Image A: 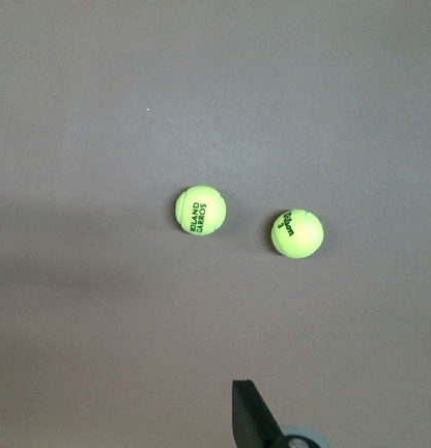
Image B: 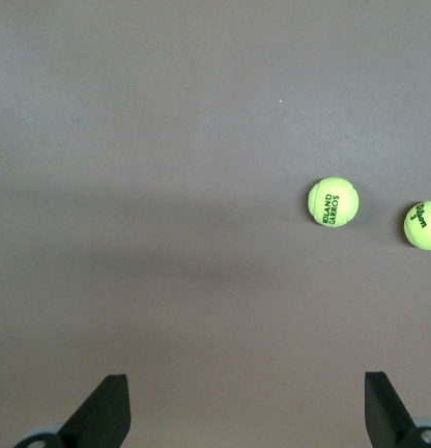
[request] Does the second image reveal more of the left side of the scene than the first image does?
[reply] yes
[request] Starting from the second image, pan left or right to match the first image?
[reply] right
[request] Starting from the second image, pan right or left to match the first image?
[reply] right
